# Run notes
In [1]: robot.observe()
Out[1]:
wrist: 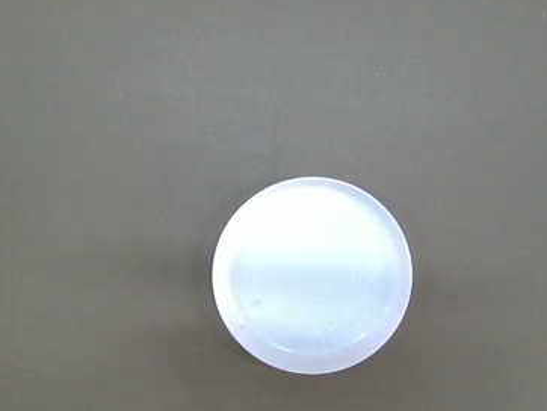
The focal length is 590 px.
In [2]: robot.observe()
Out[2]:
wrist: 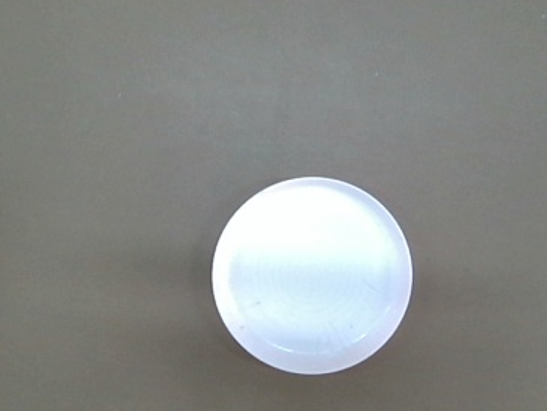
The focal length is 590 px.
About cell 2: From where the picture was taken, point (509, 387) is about 559 millimetres away.
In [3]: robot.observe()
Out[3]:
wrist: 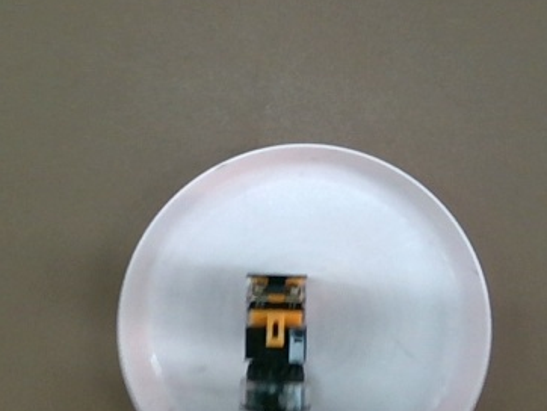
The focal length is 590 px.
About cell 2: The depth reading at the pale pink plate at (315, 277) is 551 millimetres.
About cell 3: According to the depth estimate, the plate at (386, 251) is 294 millimetres from the camera.
